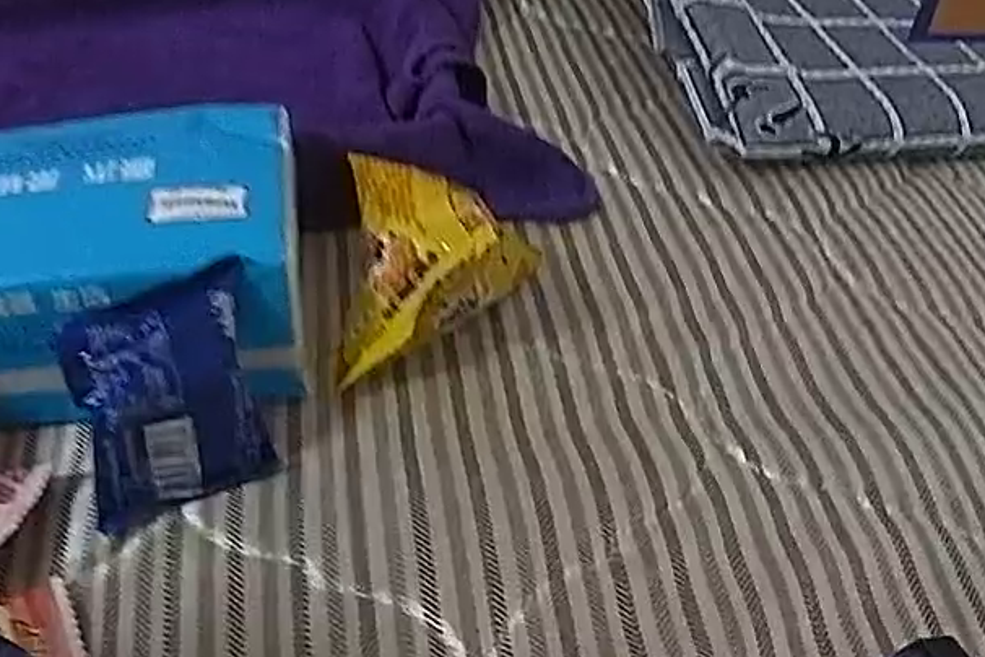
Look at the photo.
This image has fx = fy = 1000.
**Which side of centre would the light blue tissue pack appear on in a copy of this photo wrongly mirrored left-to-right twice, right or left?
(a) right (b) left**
(b) left

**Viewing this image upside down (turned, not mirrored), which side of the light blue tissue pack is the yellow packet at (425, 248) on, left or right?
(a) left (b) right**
(a) left

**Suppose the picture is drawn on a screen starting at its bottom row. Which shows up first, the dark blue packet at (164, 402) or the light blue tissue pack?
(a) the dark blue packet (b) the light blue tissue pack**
(a) the dark blue packet

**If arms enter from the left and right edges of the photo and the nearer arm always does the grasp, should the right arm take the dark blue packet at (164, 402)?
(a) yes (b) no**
(b) no

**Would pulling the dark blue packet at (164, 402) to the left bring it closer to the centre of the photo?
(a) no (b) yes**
(a) no

